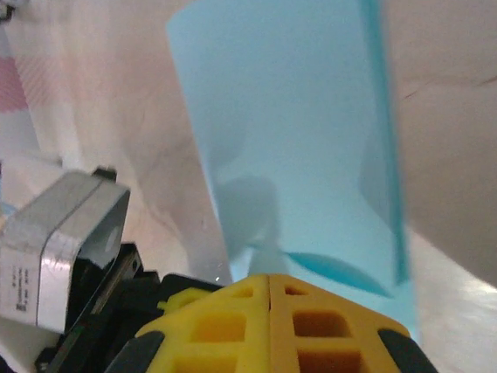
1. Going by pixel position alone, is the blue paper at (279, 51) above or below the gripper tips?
Above.
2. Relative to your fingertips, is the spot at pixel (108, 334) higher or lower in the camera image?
Lower.
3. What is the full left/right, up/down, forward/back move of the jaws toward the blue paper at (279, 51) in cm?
Right: 0.3 centimetres; up: 5.5 centimetres; forward: 5.6 centimetres.
